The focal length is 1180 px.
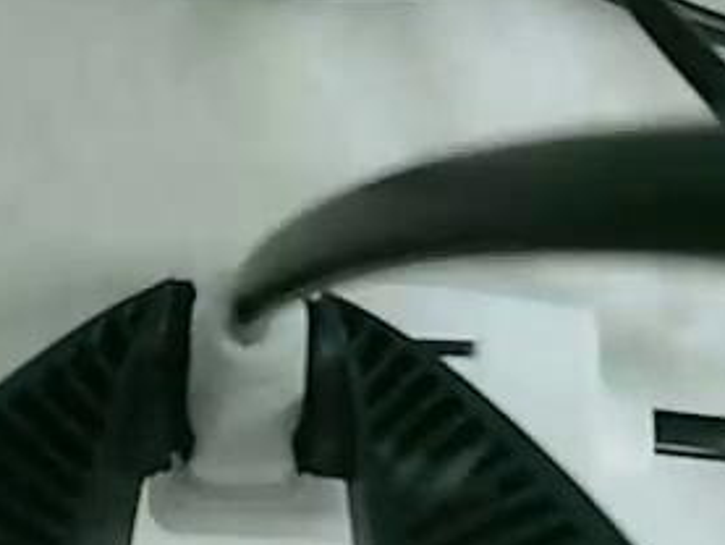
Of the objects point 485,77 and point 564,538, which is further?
point 485,77

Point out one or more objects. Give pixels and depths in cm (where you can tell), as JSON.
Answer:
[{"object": "small white plug", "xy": [242, 457], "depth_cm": 12.4}, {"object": "thick black cord", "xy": [700, 197]}]

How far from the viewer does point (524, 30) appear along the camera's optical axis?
14.1 cm

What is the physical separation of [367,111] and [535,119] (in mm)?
20

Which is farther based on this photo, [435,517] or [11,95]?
[11,95]

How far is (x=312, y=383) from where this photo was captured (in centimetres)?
12.2

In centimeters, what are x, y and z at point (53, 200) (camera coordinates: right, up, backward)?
(-3.6, 0.8, -13.5)

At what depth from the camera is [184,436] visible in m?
0.125

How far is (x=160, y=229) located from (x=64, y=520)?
46 millimetres

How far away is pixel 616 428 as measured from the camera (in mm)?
146

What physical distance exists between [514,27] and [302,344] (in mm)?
47

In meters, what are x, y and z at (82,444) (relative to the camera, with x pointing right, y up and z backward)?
(-0.025, -0.015, -0.107)

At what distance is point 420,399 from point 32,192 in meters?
0.053

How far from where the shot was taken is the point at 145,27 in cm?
13.5

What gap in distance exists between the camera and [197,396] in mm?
125

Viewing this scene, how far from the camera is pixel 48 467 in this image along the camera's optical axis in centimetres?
10.4

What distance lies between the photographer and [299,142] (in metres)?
0.138
